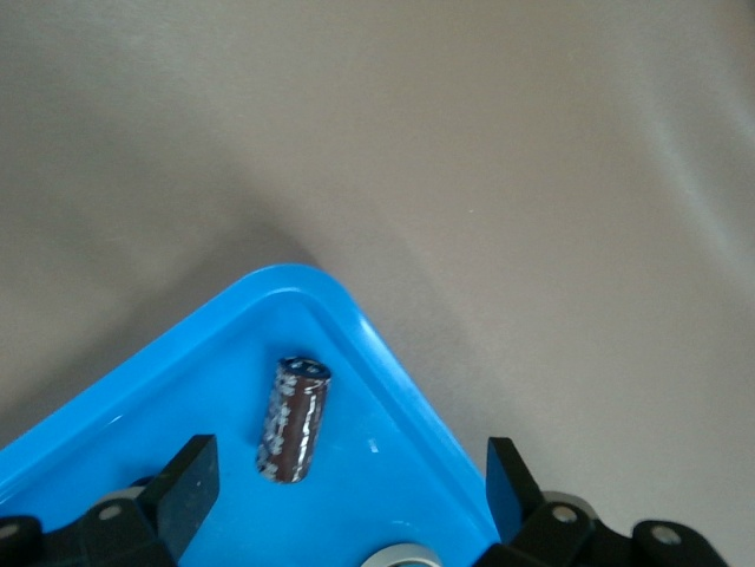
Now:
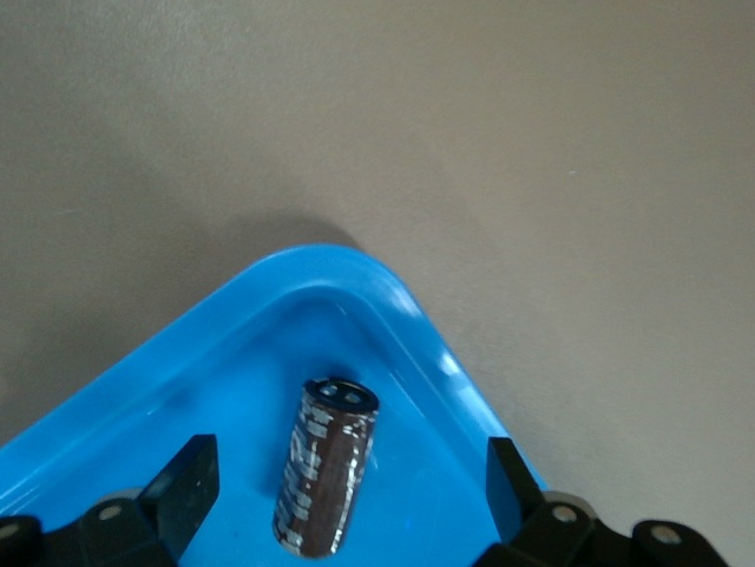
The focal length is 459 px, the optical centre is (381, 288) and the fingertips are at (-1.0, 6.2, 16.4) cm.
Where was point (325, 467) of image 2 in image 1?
[293, 417]
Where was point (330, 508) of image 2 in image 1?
[297, 446]
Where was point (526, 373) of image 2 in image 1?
[443, 357]
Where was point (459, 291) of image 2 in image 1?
[391, 295]
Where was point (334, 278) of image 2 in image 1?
[301, 287]
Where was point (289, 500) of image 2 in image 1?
[267, 442]
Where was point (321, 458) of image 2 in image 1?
[290, 410]
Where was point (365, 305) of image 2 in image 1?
[324, 308]
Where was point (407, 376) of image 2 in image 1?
[355, 360]
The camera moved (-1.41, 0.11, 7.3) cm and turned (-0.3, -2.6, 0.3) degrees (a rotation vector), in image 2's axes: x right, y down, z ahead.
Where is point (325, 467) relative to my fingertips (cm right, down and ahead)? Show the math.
Match in image 1: (293, 417)
Lens distortion: small
Corrected for the turn = (293, 417) rotated by (0.3, 2.6, -0.3) degrees = (315, 414)
Shift in y = 414 - 467 = -53 px
Pixels from centre = 414 - 288 = 126 px
Depth = (focal length * move down - pixels from centre * move ahead) / shift = (459 * 0.11 - 126 * 7.3) / (-53) = (50.49 - 919.8) / (-53) = -869.31 / (-53) = 16.4 cm
Right of the camera = (x - centre x) * depth / focal length = (325 - 381) * 16.4 / 459 = -2.0 cm
Down from the camera = (y - centre y) * depth / focal length = (467 - 288) * 16.4 / 459 = 6.4 cm
Offset = (right, down, depth) - fingertips = (-2.0, 6.4, 16.4) - (-1.0, 6.2, 16.4) = (-1.0, 0.2, 0.0) cm
Between the fingers? yes
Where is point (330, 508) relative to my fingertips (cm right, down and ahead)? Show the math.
Match in image 1: (297, 446)
Lens distortion: small
Corrected for the turn = (297, 446) rotated by (0.3, 2.6, -0.3) degrees = (319, 443)
Shift in y = 443 - 508 = -65 px
Pixels from centre = 443 - 288 = 155 px
Depth = (focal length * move down - pixels from centre * move ahead) / shift = (459 * 0.11 - 155 * 7.3) / (-65) = (50.49 - 1131.5) / (-65) = -1081.01 / (-65) = 16.6 cm
Right of the camera = (x - centre x) * depth / focal length = (330 - 381) * 16.6 / 459 = -1.8 cm
Down from the camera = (y - centre y) * depth / focal length = (508 - 288) * 16.6 / 459 = 8.0 cm
Offset = (right, down, depth) - fingertips = (-1.8, 8.0, 16.6) - (-1.0, 6.2, 16.4) = (-0.8, 1.8, 0.2) cm
Between the fingers? maybe
